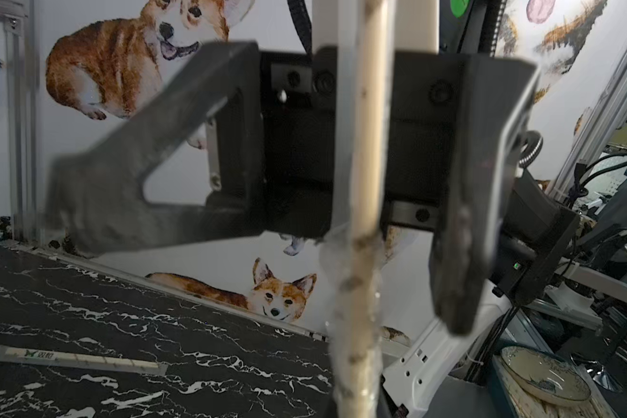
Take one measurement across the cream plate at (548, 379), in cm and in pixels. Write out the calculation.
Actual size ≈ 18.6 cm
Edges: (504, 361), (590, 394)
Size in the image = √((590 - 504)² + (394 - 361)²) = 92 px
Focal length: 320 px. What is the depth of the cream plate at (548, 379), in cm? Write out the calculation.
Distance from the camera = focal length × actual size / size in the image = 320 × 18.6 / 92 = 64.7 cm
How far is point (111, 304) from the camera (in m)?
0.591
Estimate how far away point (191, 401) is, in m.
0.486
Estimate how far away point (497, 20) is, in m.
0.166
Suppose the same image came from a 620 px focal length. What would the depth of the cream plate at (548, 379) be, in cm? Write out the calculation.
Distance from the camera = focal length × actual size / size in the image = 620 × 18.6 / 92 = 125.3 cm
